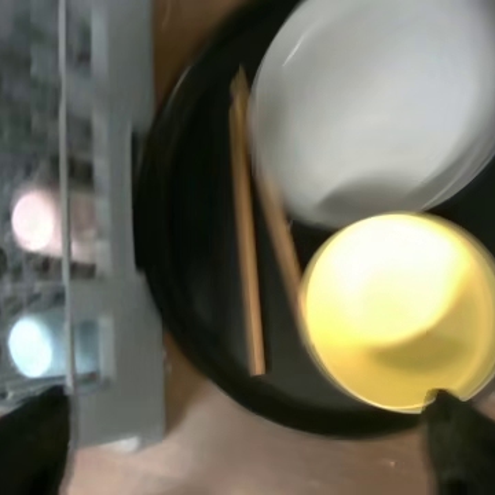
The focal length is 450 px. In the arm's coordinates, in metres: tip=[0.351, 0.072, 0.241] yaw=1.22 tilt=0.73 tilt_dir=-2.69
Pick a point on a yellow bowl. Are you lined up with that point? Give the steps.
Yellow bowl: pixel (407, 308)
Spot straight below the gripper: (444, 316)
Error right in the image ~ -0.024 m
Error up in the image ~ 0.004 m
Image right, in the arm's axes = (cos(yaw), sin(yaw)) = (cos(1.22), sin(1.22)) = (0.344, 0.939)
Image up, in the arm's axes = (-sin(yaw), cos(yaw)) = (-0.939, 0.344)
Move = error right * image right + error up * image up = -0.024 * (0.344, 0.939) + 0.004 * (-0.939, 0.344) = (-0.012, -0.021) m
Goal = tip + move = (0.351, 0.072) + (-0.012, -0.021) = (0.339, 0.051) m
Distance to move = sqrt((-0.012)**2 + (-0.021)**2) = 0.024 m
Lined up (within 0.02 m)? 0.024 >= 0.02, so no
